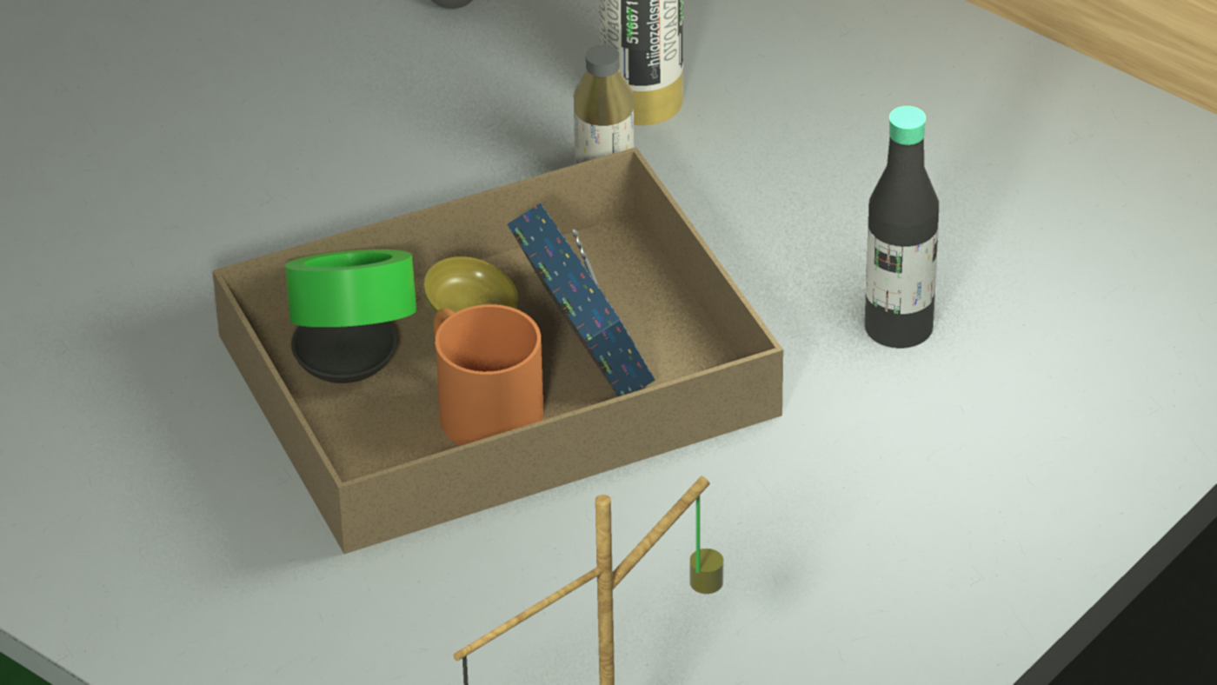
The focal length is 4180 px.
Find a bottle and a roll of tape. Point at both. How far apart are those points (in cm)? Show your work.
Bottle: pixel (602, 107), depth ≈ 370.1 cm
Roll of tape: pixel (350, 288), depth ≈ 351.8 cm
Difference in the image plane ≈ 26.7 cm
Depth difference = 370.1 - 351.8 = 18.3 cm
Straight-line distance = √(difference in the image plane² + depth difference²) = √(26.7² + 18.3²) = 32.4 cm
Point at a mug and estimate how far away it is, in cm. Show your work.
Location: (487, 371)
Opposite edges: (485, 304), (493, 434)
Size in the image = √((493 - 485)² + (434 - 304)²) = 130 px
True size ≈ 11.3 cm
Distance = focal length · true size / size in the image = 4180 · 11.3 / 130 = 363.3 cm
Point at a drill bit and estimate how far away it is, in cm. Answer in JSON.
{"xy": [584, 256], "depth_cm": 363.4}
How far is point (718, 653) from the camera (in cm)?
334.2
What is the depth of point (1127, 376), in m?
3.582
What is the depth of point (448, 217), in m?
3.660
